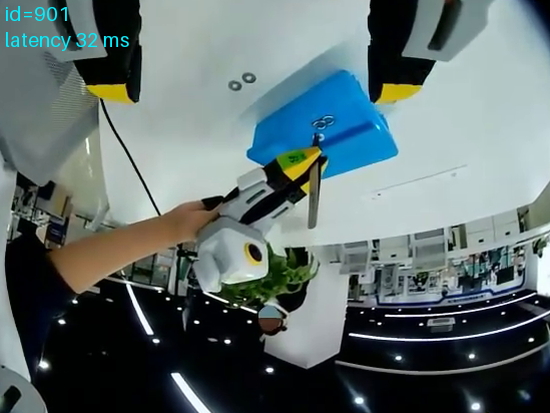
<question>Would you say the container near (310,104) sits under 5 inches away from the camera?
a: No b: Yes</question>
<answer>a</answer>
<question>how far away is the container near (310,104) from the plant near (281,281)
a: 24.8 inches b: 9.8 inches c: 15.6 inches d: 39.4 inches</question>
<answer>a</answer>
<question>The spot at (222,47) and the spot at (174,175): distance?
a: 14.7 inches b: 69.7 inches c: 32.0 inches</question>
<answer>a</answer>
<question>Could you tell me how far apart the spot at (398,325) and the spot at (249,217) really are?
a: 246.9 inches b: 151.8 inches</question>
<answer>a</answer>
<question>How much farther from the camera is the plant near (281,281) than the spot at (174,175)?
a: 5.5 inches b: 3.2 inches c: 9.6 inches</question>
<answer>c</answer>
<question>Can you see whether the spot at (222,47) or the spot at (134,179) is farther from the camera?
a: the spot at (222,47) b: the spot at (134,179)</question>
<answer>b</answer>
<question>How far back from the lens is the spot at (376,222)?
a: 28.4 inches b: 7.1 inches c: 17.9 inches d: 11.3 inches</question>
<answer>a</answer>
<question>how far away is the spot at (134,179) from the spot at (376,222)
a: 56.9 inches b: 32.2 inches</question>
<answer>b</answer>
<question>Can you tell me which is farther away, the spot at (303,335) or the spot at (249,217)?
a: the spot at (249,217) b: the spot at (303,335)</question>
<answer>b</answer>
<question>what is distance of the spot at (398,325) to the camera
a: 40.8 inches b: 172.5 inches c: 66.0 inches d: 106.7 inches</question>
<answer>b</answer>
